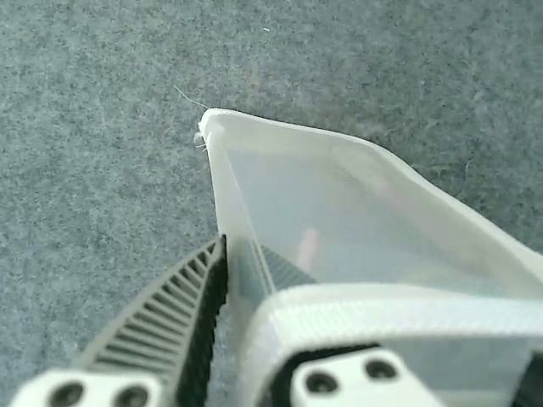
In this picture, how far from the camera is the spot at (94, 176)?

about 26.6 cm

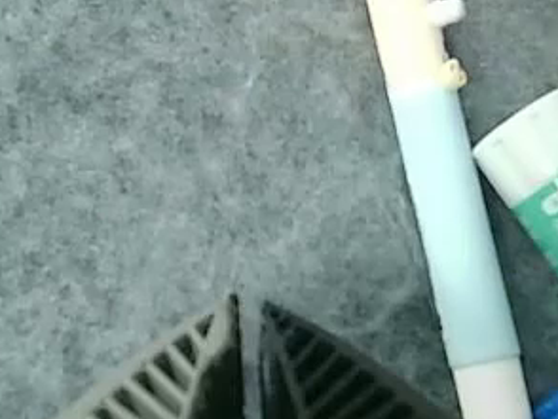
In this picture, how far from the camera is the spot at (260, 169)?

about 15.6 cm

